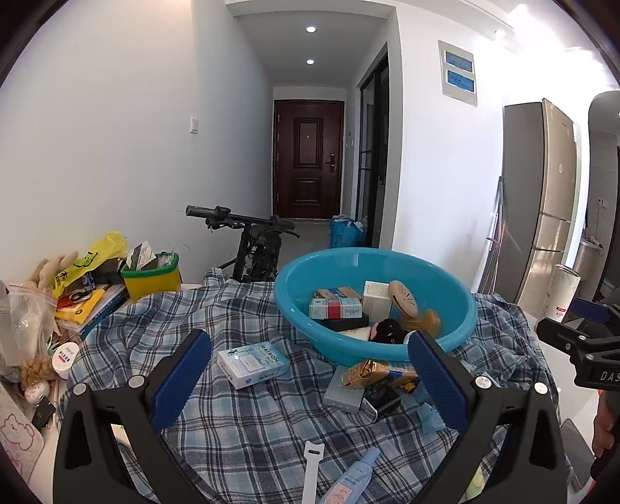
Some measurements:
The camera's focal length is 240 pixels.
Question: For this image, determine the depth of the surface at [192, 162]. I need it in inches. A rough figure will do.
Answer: 46

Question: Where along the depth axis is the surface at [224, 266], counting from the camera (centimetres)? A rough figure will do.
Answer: 93

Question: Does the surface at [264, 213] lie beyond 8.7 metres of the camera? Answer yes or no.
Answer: no

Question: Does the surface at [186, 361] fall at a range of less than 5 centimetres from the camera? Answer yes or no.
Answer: no

